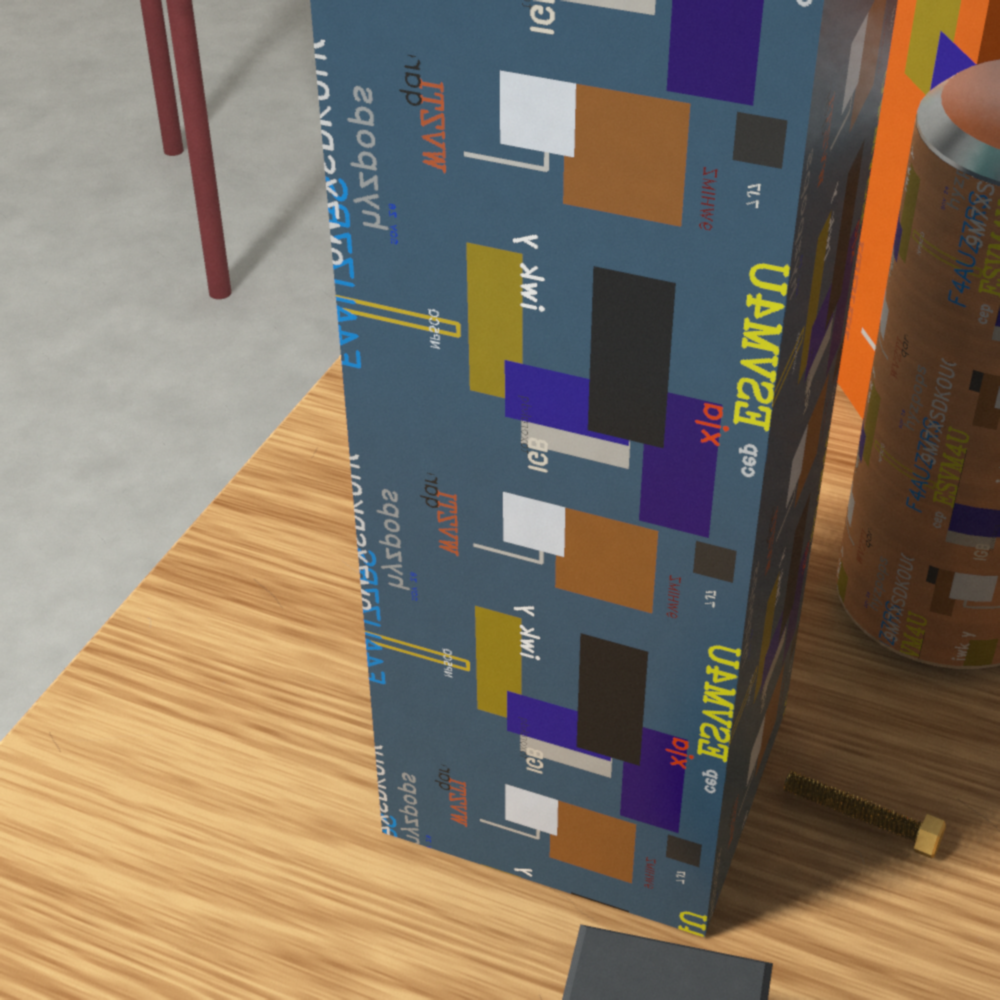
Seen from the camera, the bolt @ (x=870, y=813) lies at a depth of 348 mm.
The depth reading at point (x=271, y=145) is 2295 mm.
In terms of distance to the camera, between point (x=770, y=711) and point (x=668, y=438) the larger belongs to point (x=770, y=711).
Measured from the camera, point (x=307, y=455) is 450 mm away.
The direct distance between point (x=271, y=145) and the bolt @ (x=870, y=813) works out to 2068 mm.
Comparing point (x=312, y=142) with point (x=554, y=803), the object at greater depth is point (x=312, y=142).
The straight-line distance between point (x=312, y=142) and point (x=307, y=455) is 1927 mm.
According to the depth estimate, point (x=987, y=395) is 331 mm from the camera.
